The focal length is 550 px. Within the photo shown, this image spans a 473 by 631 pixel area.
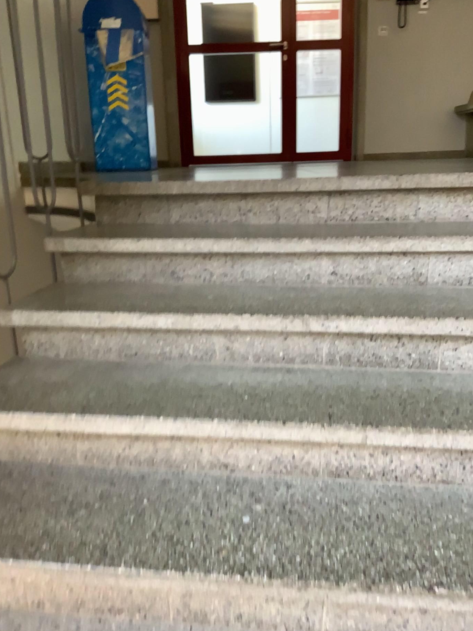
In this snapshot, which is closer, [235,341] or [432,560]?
[432,560]

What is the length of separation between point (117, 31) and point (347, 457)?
3.13m

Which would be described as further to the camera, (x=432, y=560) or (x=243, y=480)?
(x=243, y=480)

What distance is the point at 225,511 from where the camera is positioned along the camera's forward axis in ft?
4.02

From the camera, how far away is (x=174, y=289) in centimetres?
179

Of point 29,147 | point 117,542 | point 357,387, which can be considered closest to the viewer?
point 117,542

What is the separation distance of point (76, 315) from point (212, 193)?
74cm

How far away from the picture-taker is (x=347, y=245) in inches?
68.1

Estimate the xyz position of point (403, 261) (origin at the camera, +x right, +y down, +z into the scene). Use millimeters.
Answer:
(528, -171, 1736)

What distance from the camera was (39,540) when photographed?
1158 millimetres

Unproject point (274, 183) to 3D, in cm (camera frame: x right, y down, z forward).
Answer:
(14, -49, 206)

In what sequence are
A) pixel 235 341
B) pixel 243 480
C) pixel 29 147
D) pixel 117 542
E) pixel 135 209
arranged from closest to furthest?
pixel 117 542 < pixel 243 480 < pixel 235 341 < pixel 135 209 < pixel 29 147

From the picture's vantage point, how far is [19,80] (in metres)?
2.92

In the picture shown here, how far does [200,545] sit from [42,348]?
2.86ft

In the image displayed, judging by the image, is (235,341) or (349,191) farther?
(349,191)

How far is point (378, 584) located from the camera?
3.37ft

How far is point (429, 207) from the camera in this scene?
1.87m

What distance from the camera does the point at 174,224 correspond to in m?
1.94

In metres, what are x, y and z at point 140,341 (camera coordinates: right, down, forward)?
(-0.28, 0.08, 1.62)

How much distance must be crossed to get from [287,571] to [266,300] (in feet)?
2.65

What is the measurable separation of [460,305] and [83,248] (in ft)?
4.06

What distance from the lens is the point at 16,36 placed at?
2.86 meters

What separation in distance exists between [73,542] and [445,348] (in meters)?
1.03
